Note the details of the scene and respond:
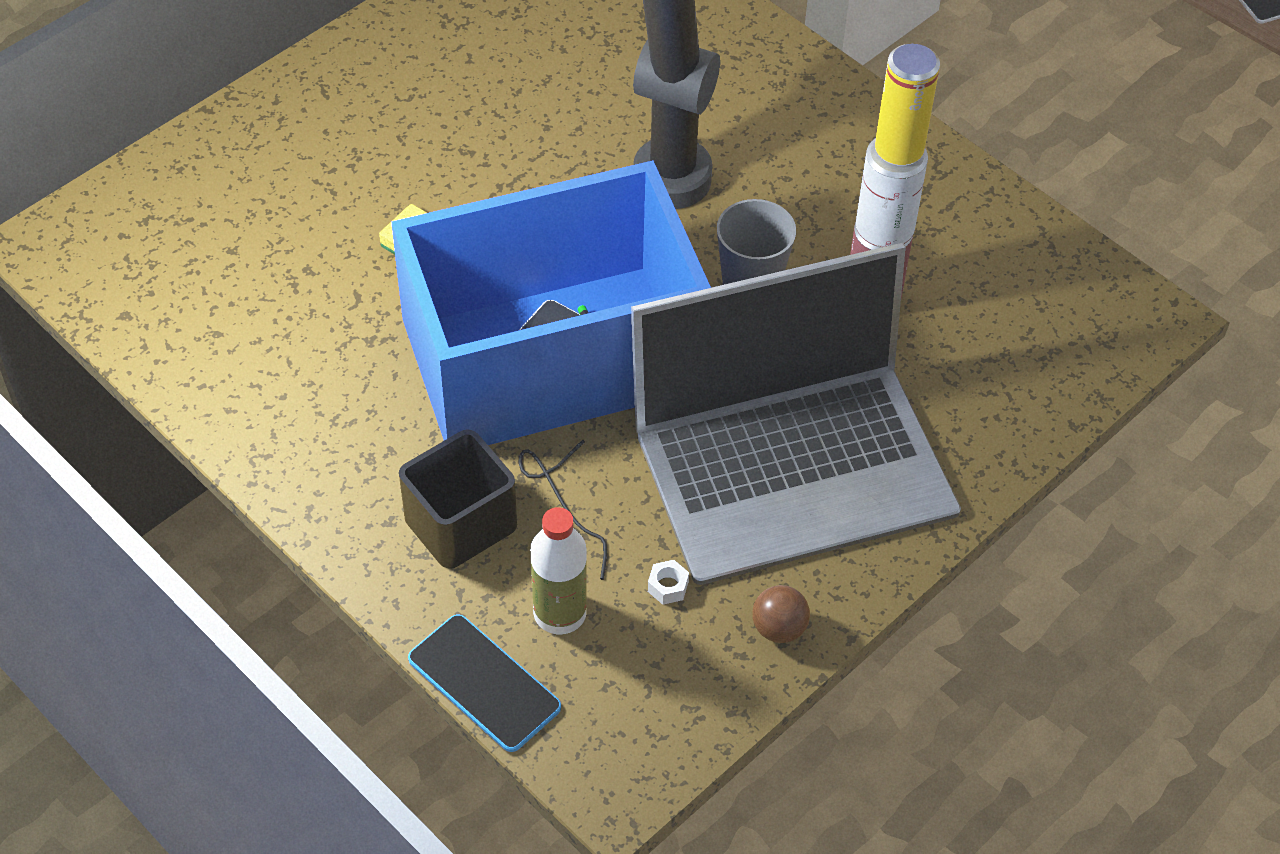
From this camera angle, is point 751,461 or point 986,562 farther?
point 986,562

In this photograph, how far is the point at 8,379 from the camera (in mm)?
2695

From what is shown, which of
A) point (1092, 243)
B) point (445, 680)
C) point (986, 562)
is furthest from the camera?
point (986, 562)

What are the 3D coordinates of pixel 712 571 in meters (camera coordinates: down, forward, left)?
(0.152, 2.230, -0.076)

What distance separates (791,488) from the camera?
2294 millimetres

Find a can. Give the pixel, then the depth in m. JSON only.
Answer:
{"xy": [906, 104], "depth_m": 2.181}

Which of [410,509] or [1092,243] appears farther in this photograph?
[1092,243]

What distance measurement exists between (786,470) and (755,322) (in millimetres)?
168

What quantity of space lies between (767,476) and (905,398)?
0.192 m

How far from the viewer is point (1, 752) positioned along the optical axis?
2.915 metres

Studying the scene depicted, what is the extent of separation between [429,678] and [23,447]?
1.514ft

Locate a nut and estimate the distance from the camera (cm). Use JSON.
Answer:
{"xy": [670, 572], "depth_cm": 223.1}

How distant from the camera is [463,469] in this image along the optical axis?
228.6 centimetres

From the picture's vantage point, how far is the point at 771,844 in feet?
9.367

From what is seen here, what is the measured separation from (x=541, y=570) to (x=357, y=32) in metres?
0.924

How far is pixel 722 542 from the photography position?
7.388 feet

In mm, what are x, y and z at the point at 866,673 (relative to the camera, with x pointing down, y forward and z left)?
(350, 3012, -322)

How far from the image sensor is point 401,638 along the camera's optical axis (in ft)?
7.185

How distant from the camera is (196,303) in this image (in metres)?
2.445
